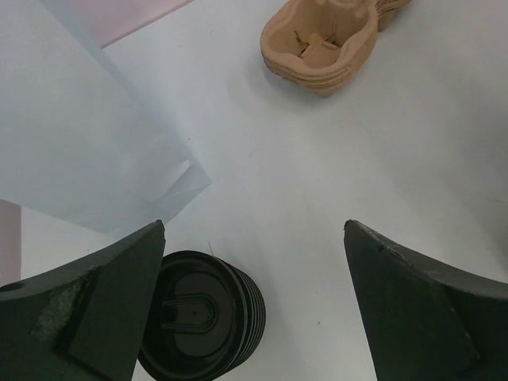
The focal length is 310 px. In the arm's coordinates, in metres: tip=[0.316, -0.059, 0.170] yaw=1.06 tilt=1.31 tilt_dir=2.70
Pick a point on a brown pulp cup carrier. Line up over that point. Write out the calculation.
Brown pulp cup carrier: pixel (318, 43)
Spot straight below the gripper: (301, 277)
Offset right in the image ≈ 0.041 m
Offset up in the image ≈ 0.251 m
Image right, in the arm's axes = (cos(yaw), sin(yaw)) = (cos(1.06), sin(1.06)) = (0.489, 0.872)
Image up, in the arm's axes = (-sin(yaw), cos(yaw)) = (-0.872, 0.489)
Move = offset right * image right + offset up * image up = 0.041 * (0.489, 0.872) + 0.251 * (-0.872, 0.489) = (-0.199, 0.158) m
Goal = tip + move = (0.316, -0.059) + (-0.199, 0.158) = (0.117, 0.099) m
Length of the move = sqrt((-0.199)^2 + 0.158^2) = 0.254 m
Lined up before moving (within 0.02 m)? 0.254 >= 0.02, so no
